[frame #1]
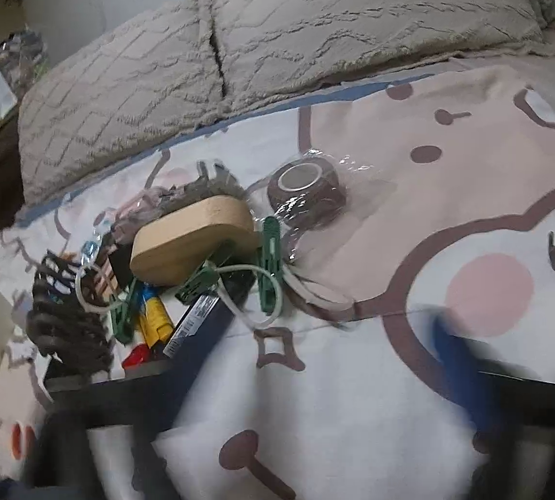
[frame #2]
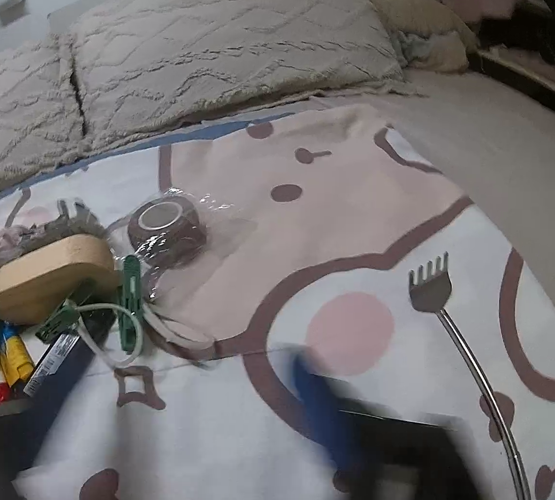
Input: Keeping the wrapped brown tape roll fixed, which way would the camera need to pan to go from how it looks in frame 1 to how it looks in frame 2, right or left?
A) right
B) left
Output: A
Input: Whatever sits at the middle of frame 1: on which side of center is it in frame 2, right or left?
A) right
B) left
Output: B
